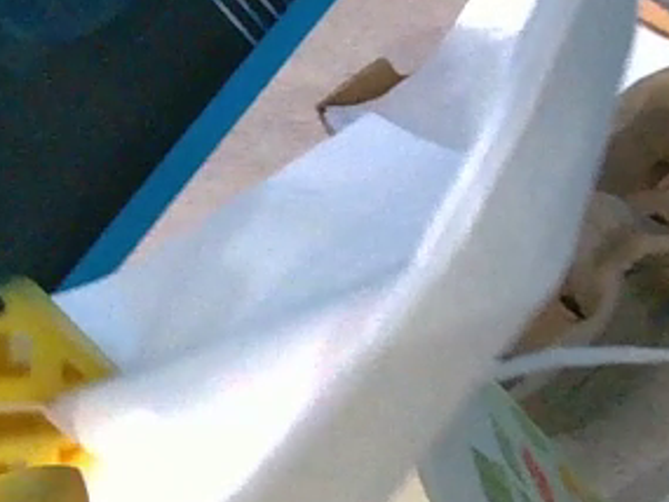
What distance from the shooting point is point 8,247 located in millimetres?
829

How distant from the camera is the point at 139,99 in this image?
0.86m

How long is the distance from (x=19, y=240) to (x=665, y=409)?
585 mm

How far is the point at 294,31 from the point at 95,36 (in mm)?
190

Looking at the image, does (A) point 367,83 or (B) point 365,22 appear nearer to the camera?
(A) point 367,83

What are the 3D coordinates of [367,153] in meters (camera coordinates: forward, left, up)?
(0.287, -0.011, 0.031)

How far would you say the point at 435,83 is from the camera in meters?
0.65

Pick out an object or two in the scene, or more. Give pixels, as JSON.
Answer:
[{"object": "napkins", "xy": [409, 235]}]

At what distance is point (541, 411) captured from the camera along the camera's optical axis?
450 millimetres

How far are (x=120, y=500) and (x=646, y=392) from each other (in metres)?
0.33

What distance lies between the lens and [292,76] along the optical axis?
2.720ft

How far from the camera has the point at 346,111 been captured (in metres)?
0.67

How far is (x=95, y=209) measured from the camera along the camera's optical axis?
0.87 meters

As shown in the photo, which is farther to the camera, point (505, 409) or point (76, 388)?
point (505, 409)

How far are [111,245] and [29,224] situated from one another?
72mm

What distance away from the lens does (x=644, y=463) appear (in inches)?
17.85

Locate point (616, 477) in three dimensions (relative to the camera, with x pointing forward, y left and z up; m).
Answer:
(0.458, -0.141, -0.113)

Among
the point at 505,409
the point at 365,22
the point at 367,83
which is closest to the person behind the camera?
the point at 505,409
